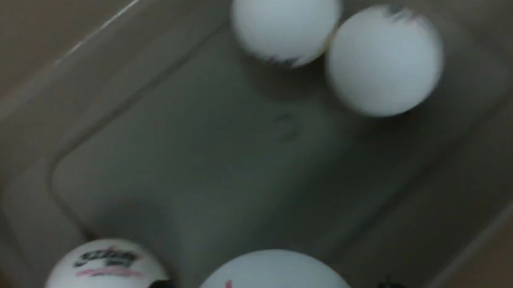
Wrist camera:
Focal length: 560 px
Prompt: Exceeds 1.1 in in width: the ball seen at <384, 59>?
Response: Yes

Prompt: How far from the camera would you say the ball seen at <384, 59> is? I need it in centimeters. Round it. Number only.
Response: 20

